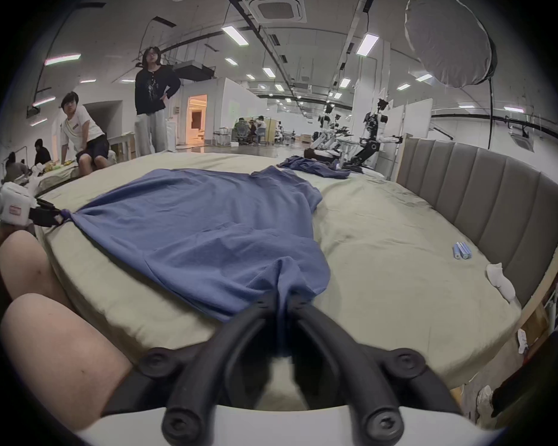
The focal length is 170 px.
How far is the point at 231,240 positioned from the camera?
198 mm

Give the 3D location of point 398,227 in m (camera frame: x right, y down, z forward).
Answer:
(0.305, 0.011, 0.369)

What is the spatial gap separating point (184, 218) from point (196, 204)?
0.195 ft

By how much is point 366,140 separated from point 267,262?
9.298 ft

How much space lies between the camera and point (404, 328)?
0.135m

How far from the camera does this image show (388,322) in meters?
0.145

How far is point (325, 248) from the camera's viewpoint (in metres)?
0.262

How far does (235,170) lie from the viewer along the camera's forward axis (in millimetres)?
657

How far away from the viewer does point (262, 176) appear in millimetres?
500

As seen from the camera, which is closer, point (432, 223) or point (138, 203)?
point (138, 203)

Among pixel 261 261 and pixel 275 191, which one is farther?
pixel 275 191

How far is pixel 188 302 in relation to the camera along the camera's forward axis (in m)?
0.142

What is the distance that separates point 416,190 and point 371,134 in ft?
6.485

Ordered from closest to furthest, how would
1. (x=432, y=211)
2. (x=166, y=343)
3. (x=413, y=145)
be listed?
1. (x=166, y=343)
2. (x=432, y=211)
3. (x=413, y=145)

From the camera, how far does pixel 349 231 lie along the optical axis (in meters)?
0.320

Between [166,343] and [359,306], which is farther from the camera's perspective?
[359,306]

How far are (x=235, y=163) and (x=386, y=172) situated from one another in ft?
11.702

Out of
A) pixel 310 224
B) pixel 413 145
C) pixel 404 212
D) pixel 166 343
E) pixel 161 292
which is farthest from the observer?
pixel 413 145

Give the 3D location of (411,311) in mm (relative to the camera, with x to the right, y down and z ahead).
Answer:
(169, 113, 155)

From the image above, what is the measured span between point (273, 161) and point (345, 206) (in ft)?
2.059

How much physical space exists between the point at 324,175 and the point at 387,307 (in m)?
0.650

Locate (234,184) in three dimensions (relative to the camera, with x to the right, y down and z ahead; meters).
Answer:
(-0.124, -0.108, 0.462)

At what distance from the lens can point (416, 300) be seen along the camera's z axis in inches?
6.67
